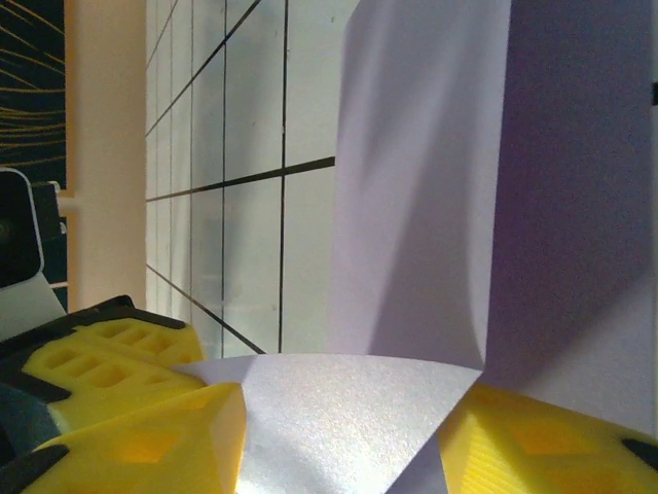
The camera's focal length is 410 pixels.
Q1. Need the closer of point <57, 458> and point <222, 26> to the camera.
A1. point <57, 458>

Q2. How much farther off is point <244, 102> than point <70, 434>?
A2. 18.3 centimetres

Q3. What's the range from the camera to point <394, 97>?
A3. 12.9 centimetres

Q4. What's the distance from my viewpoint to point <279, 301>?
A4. 21.1 centimetres

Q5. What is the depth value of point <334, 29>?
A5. 16.1 centimetres

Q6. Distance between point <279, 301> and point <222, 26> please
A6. 20.8 centimetres

